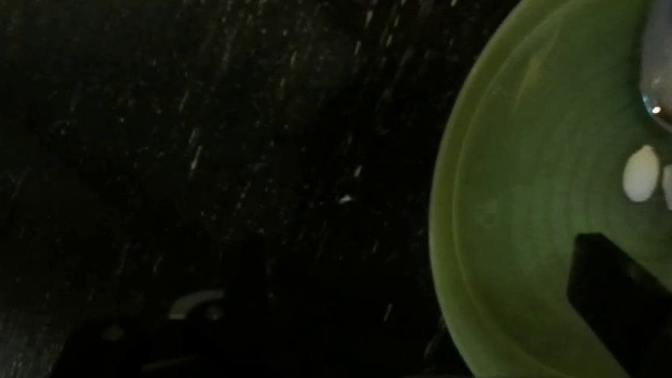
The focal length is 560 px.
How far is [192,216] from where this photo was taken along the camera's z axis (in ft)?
0.606

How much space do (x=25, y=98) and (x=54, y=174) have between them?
0.025 meters

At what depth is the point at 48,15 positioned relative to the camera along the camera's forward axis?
166 millimetres

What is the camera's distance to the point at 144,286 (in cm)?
18.7

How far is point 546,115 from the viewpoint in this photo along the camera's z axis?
195 mm

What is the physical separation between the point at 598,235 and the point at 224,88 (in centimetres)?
11.8

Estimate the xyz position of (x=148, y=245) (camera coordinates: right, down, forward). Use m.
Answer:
(-0.062, 0.019, 0.184)

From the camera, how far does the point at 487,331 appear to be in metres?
0.204

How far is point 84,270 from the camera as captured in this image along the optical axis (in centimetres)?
18.3

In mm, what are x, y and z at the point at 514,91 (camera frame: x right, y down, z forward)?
(59, -33, 191)

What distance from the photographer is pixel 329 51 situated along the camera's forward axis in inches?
7.13

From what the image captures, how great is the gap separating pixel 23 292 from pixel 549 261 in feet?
0.594

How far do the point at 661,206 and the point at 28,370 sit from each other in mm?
228

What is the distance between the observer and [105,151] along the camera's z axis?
176 millimetres

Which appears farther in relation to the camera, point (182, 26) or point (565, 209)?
point (565, 209)

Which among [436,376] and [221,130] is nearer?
[221,130]

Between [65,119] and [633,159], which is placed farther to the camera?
[633,159]
